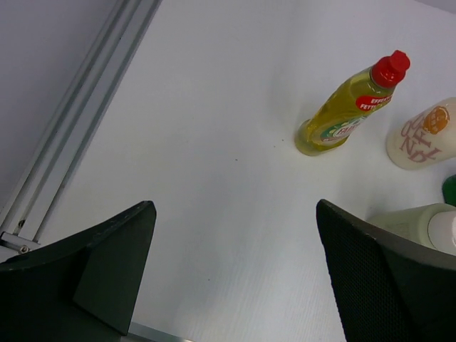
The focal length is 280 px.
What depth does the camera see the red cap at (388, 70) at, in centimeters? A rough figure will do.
Somewhere near 26 centimeters.
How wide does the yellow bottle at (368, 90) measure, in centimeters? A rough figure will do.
About 5 centimeters.
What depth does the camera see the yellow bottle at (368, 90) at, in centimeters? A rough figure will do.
About 29 centimeters from the camera.
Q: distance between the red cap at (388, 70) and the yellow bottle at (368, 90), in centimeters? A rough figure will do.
Straight line: 3 centimeters.
